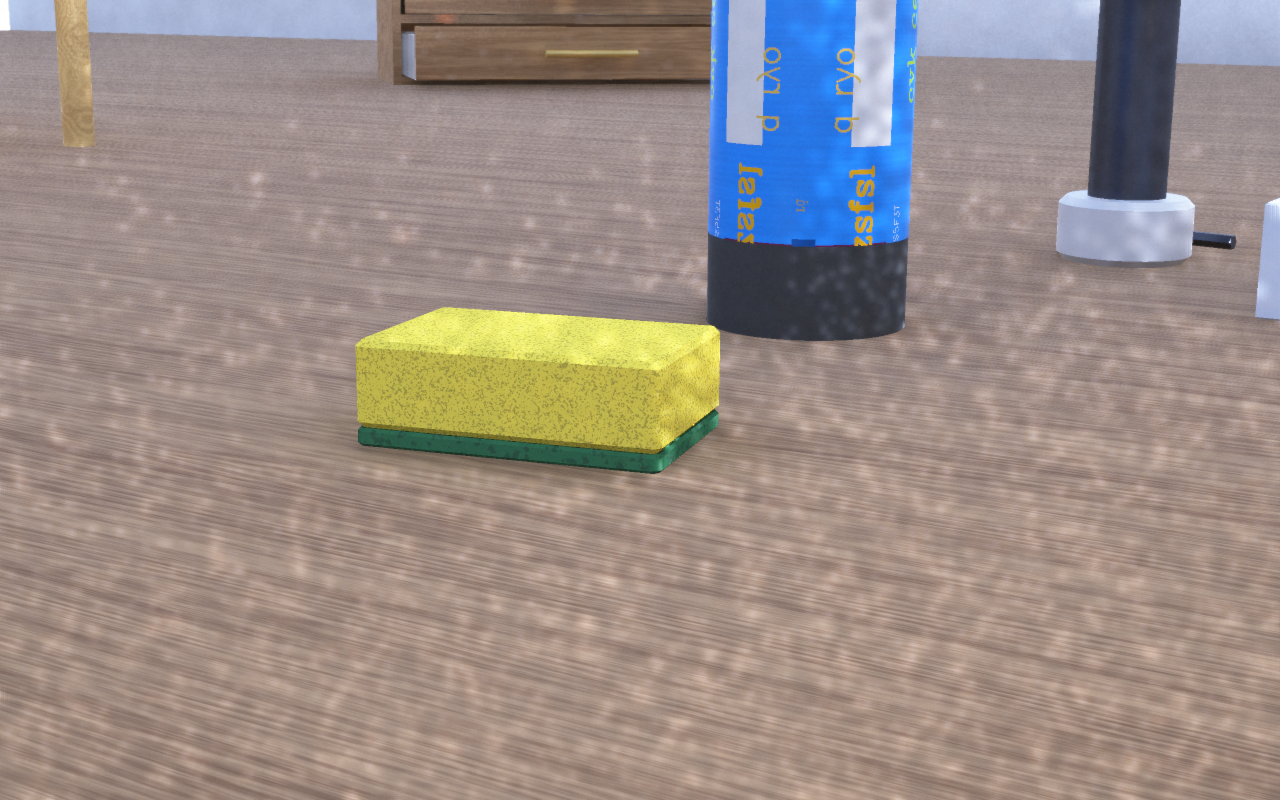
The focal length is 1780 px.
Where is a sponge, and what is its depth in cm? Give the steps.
Location: (540, 388)
Edge pixels: (356, 377), (718, 402)
Span in pixels = √((718 - 356)² + (402 - 377)²) = 363 px
Physical span ≈ 11.9 cm
Distance = focal length × physical span / span in pixels = 1780 × 11.9 / 363 = 58.4 cm
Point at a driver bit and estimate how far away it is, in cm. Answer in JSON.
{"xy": [1214, 240], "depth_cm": 103.3}
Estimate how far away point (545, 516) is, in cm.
49.9
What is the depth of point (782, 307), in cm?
75.0
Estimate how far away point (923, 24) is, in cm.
402.3
